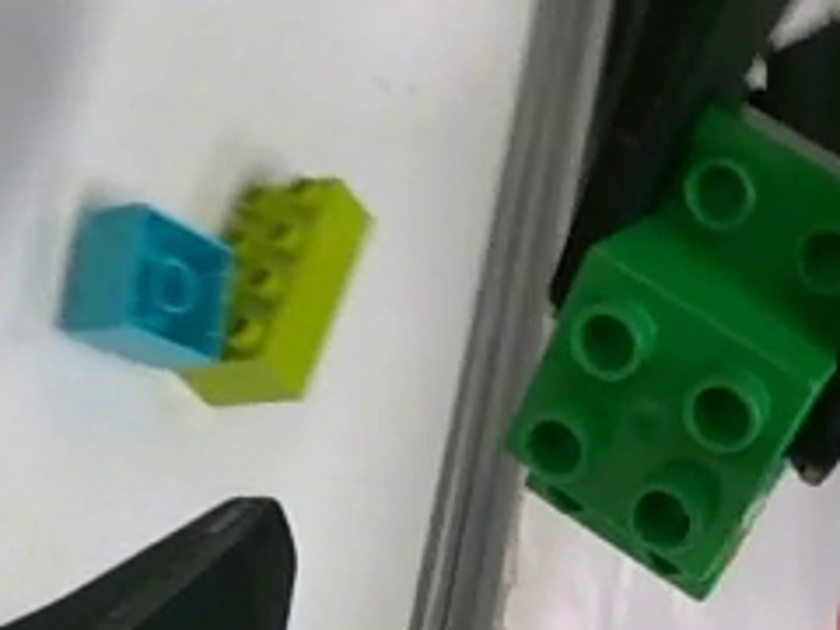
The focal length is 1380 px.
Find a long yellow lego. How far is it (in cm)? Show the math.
Location: (299, 236)
Edge pixels: (229, 403), (317, 178)
Span in the image = √((317 - 229)² + (403 - 178)²) = 242 px
Actual span ≈ 6.6 cm
Distance = focal length × actual span / span in the image = 1380 × 6.6 / 242 = 37.6 cm
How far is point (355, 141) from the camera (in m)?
0.444
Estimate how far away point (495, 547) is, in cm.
49.4
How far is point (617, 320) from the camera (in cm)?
16.5
